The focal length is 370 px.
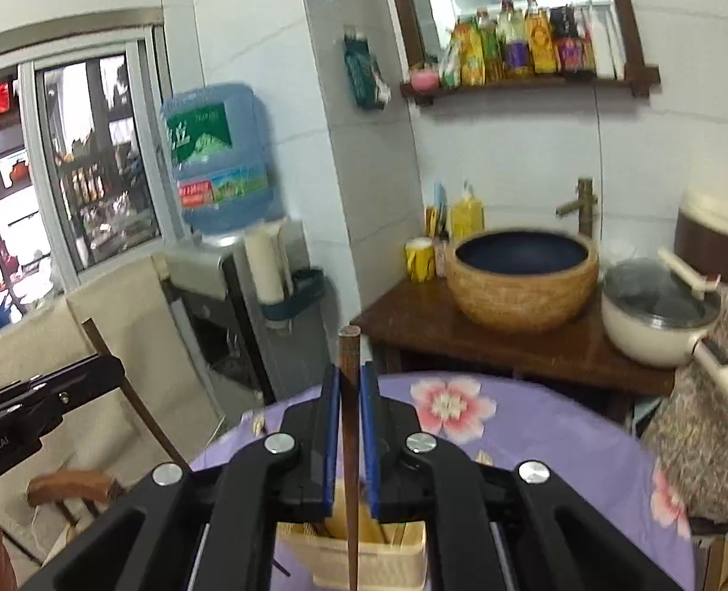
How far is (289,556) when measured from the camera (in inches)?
14.76

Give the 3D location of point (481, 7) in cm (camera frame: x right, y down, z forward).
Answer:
(34.8, -82.0, 76.5)

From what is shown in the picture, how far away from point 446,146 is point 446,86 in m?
0.21

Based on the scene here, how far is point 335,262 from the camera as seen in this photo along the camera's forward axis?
3.190ft

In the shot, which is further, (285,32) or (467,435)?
(285,32)

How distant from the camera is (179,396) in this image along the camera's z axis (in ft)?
3.50

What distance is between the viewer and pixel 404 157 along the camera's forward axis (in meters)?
1.06

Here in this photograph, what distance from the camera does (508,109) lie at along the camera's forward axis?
2.887 ft

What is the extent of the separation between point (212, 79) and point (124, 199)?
1.556ft

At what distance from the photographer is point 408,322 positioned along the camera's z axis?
0.89 m

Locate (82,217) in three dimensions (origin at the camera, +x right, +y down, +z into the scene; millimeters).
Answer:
(-834, -224, 829)

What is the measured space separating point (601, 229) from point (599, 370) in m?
0.49

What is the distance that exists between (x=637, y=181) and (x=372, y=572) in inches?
40.90

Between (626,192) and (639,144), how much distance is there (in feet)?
0.46

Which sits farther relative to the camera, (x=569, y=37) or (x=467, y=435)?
(x=569, y=37)

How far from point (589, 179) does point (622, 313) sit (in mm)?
405

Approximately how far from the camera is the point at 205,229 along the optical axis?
886mm

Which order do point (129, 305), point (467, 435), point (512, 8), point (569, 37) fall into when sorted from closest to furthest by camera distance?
point (467, 435) → point (569, 37) → point (512, 8) → point (129, 305)

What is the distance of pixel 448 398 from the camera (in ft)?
2.00

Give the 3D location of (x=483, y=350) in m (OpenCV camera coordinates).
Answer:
(0.248, 0.116, 0.729)

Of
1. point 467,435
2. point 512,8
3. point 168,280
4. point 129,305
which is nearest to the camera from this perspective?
point 467,435

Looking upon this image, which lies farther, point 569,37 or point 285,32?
point 285,32

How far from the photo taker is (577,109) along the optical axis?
764mm
